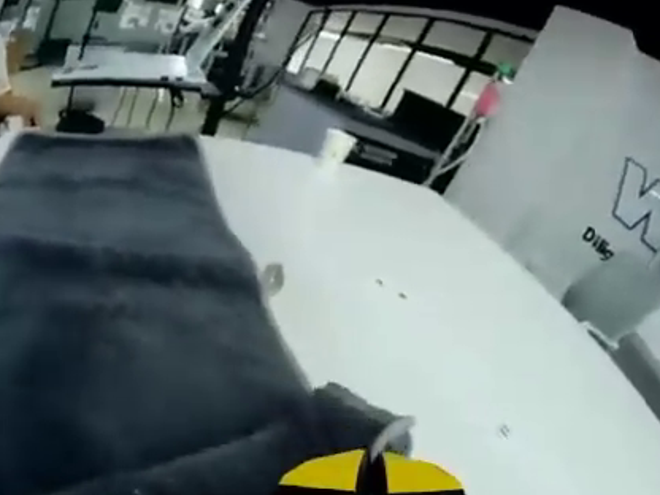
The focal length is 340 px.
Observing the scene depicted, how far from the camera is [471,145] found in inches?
98.09

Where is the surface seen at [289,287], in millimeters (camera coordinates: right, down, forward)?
(-39, 39, 327)

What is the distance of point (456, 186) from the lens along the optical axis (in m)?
2.680

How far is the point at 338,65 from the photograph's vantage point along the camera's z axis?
206.08 inches

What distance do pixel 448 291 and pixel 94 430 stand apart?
0.455 meters

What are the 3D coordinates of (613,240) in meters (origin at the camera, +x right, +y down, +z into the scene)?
(1.947, -0.142, 1.750)

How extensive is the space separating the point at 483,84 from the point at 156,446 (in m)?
4.032

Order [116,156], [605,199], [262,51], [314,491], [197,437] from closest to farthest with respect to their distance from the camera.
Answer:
1. [314,491]
2. [197,437]
3. [116,156]
4. [605,199]
5. [262,51]

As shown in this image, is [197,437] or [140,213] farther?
[140,213]

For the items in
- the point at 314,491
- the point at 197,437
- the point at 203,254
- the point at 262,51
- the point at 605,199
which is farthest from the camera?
the point at 262,51

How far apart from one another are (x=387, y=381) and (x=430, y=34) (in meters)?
4.828

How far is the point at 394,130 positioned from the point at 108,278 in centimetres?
259.5

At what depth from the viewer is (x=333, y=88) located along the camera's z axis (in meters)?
2.768

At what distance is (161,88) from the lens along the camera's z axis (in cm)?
44.0

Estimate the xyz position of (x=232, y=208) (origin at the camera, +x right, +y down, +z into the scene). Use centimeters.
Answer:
(-12.4, -5.2, 41.9)

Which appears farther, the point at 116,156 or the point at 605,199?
the point at 605,199

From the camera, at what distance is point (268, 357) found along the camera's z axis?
0.782 feet

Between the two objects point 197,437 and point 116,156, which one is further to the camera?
point 116,156

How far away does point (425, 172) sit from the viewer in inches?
105.99

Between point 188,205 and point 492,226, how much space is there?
99.30 inches

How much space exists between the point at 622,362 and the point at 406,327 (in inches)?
59.23

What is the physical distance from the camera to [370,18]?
186.38 inches

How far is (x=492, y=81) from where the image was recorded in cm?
234.6
